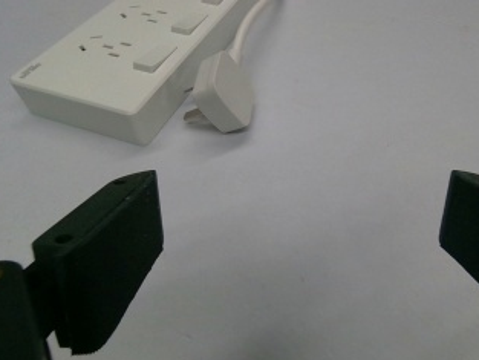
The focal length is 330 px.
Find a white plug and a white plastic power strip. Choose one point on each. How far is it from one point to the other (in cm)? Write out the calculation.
White plug: at (222, 92), depth ~ 17.9 cm
White plastic power strip: at (107, 83), depth ~ 19.0 cm
Gap across the image ~ 6.9 cm
Depth gap = 19.0 - 17.9 = 1.1 cm
Straight-line distance = sqrt(gap across the image**2 + depth gap**2) = sqrt(6.9**2 + 1.1**2) = 7.0 cm
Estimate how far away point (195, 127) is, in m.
0.20
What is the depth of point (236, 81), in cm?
19.4
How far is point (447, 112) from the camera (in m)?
0.21
